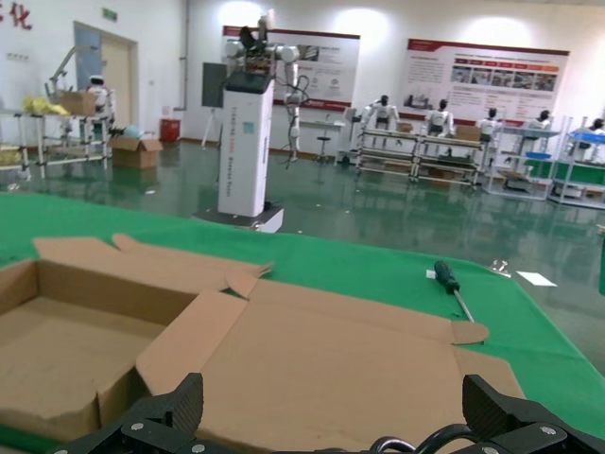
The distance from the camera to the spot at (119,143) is 5024 mm.
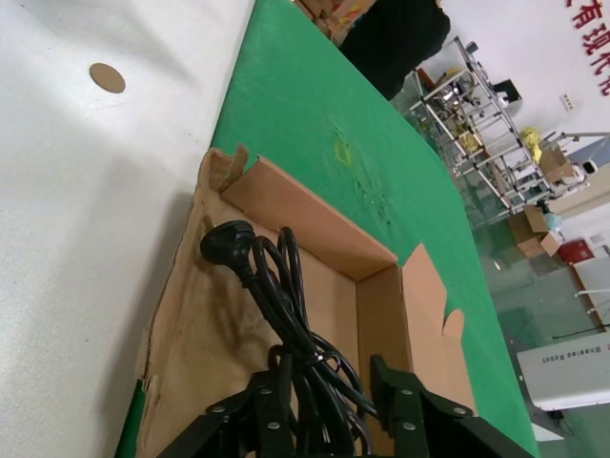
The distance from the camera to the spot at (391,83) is 2059 mm.
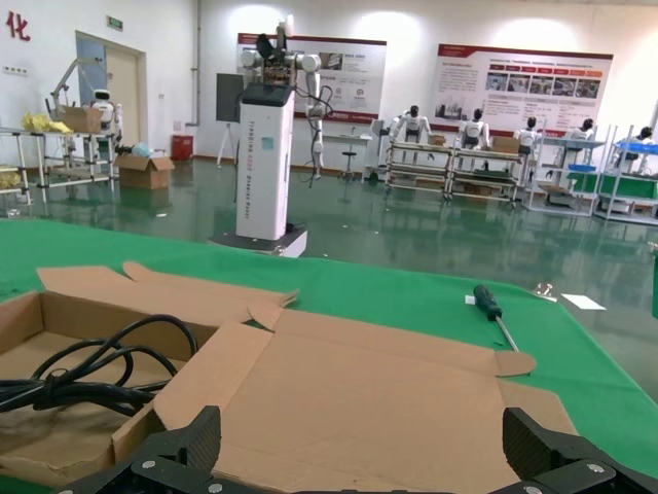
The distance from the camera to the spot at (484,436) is 339 mm.
